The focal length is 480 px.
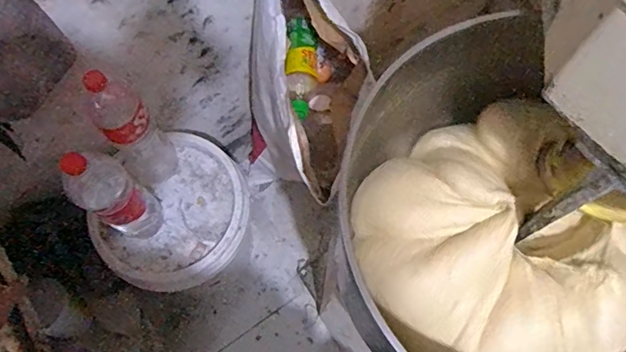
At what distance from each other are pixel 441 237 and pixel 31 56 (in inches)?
24.21

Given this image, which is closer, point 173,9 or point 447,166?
point 447,166

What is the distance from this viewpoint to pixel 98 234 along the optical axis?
92.7 cm

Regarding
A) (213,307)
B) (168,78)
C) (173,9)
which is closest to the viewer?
(173,9)

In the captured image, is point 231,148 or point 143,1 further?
point 231,148

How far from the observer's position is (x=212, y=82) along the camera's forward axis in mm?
1023

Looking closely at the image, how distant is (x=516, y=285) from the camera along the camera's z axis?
62.5 centimetres

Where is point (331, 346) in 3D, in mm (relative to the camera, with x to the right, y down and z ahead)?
(45, 424, 1211)

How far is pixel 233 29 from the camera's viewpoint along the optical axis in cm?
91.9

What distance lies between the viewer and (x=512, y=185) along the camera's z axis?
0.650 meters

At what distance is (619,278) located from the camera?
601 mm

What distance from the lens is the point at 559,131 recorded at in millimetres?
666

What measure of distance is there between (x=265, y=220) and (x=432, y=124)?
2.164 feet

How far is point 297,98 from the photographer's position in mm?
750

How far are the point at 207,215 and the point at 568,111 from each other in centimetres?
69.9

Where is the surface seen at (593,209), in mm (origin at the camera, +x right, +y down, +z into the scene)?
(330, 39, 586)

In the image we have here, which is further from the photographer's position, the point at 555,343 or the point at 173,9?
the point at 173,9

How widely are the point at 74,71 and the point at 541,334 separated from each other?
2.539ft

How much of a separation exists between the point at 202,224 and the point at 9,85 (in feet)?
1.377

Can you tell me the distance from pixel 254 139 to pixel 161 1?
54.9 cm

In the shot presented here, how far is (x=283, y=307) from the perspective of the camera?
1.254 metres

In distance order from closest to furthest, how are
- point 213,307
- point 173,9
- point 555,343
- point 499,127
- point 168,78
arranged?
point 555,343
point 499,127
point 173,9
point 168,78
point 213,307

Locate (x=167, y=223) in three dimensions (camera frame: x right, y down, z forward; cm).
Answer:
(-29.2, 9.5, 95.6)
